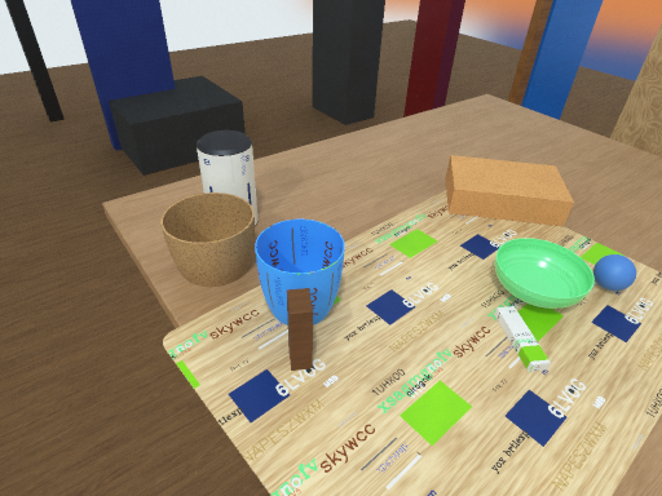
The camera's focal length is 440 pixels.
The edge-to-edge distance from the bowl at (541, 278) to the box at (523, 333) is 12 mm.
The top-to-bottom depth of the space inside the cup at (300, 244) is 83 mm.
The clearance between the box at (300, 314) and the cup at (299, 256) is 12 mm.
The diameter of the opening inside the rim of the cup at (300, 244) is 85 mm.
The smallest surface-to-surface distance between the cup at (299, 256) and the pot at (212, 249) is 33 mm.
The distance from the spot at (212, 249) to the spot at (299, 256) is 94 mm.
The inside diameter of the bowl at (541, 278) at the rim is 102 mm.
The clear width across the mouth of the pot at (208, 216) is 97 mm.
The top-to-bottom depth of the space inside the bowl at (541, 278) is 29 mm.
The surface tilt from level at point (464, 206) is 90°.
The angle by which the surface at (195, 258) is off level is 86°.
